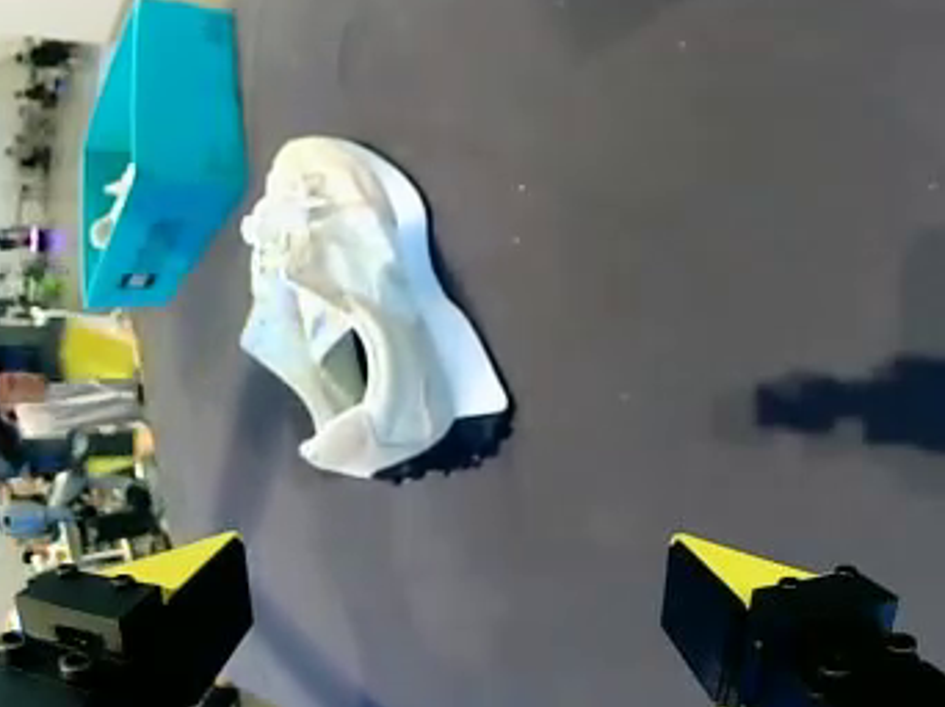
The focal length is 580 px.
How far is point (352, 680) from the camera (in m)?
0.528
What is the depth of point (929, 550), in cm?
18.7
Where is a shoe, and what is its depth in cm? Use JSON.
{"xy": [368, 321], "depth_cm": 33.6}
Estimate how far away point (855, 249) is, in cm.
21.5
